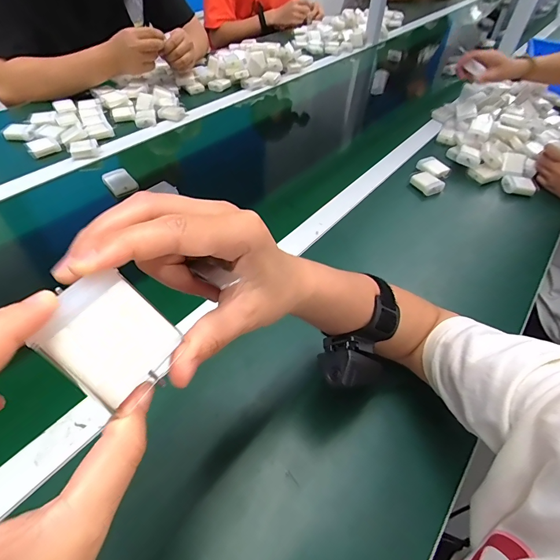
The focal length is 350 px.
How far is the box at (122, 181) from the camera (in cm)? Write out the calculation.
Edges: (110, 171), (129, 194)
Real size ≈ 5.3 cm
Apparent size = √((129 − 110)² + (194 − 171)²) = 30 px
Distance = focal length × real size / apparent size = 350 × 5.3 / 30 = 61.8 cm
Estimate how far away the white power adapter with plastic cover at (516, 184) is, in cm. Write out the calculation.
Edges: (500, 183), (536, 188)
Real size ≈ 7.0 cm
Apparent size = √((536 − 500)² + (188 − 183)²) = 36 px
Distance = focal length × real size / apparent size = 350 × 7.0 / 36 = 68.1 cm
